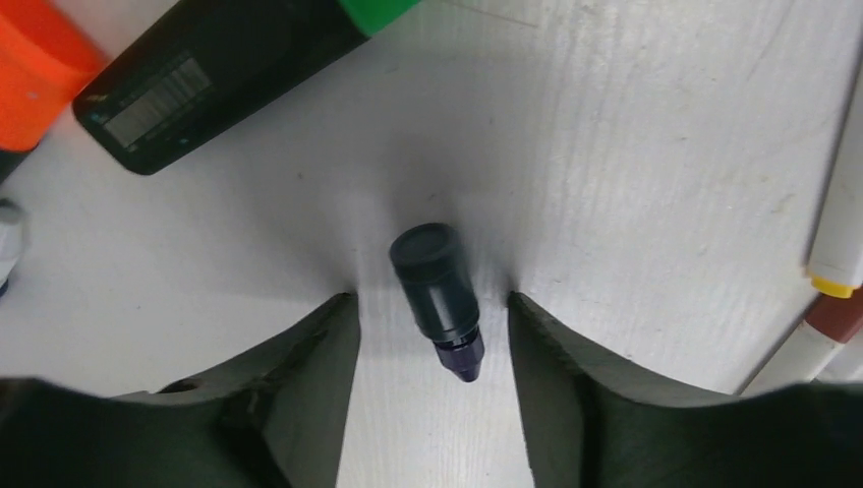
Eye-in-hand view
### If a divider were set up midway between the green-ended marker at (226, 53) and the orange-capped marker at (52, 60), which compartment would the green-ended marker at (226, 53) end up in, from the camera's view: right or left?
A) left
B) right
B) right

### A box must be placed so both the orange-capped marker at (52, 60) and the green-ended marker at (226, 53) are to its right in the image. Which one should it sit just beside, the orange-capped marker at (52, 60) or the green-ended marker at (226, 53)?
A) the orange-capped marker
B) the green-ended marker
A) the orange-capped marker

